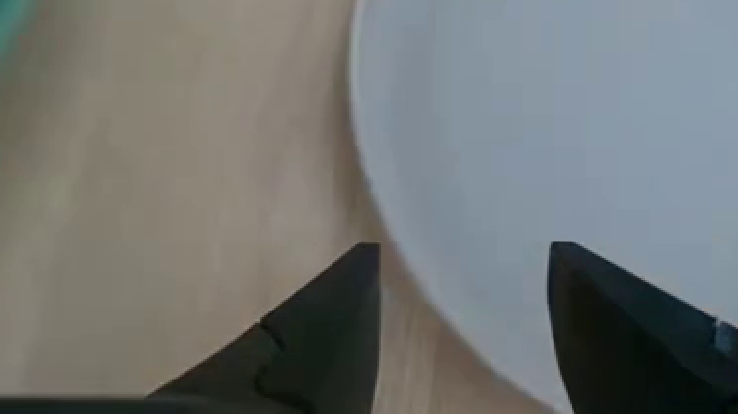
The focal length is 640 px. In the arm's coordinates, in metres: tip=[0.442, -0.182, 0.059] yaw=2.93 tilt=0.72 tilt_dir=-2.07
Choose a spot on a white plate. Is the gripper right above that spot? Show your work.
White plate: at (654, 87)
Where the gripper would land: (383, 303)
Offset right in the image ≈ 0.089 m
Offset up in the image ≈ 0.071 m
Image right, in the arm's axes = (cos(yaw), sin(yaw)) = (cos(2.93), sin(2.93)) = (-0.978, 0.210)
Image up, in the arm's axes = (-sin(yaw), cos(yaw)) = (-0.210, -0.978)
Move = offset right · image right + offset up · image up = 0.089 · (-0.978, 0.210) + 0.071 · (-0.210, -0.978) = (-0.102, -0.051) m
New position = tip + move = (0.442, -0.182) + (-0.102, -0.051) = (0.340, -0.233) m
Length of the move = √((-0.102)² + (-0.051)²) = 0.114 m
Lined up (within 0.02 m)? 0.114 ≥ 0.02, so no
